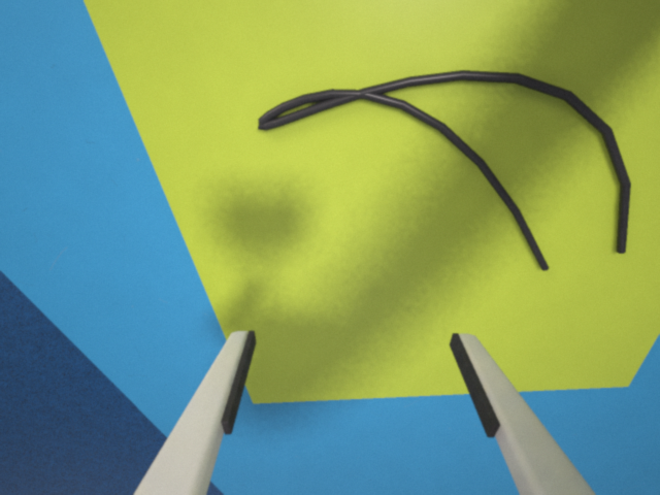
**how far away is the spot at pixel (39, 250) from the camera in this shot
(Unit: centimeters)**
25.0

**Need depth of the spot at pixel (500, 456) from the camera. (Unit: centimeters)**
39.1

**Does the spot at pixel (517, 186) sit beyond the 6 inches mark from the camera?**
Yes.

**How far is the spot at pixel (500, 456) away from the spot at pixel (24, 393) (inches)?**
104.1

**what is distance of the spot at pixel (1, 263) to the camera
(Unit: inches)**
10.2

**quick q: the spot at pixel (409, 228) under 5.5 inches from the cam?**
No.

